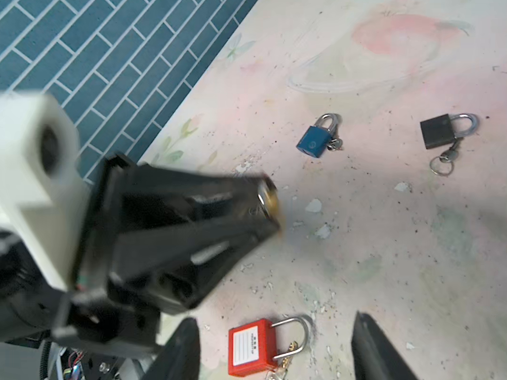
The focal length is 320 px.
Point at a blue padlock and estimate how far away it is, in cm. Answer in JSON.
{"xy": [318, 140], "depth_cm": 41.8}
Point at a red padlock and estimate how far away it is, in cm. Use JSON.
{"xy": [251, 339], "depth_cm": 31.3}
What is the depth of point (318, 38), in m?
0.57
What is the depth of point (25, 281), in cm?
17.8
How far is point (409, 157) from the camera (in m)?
0.35
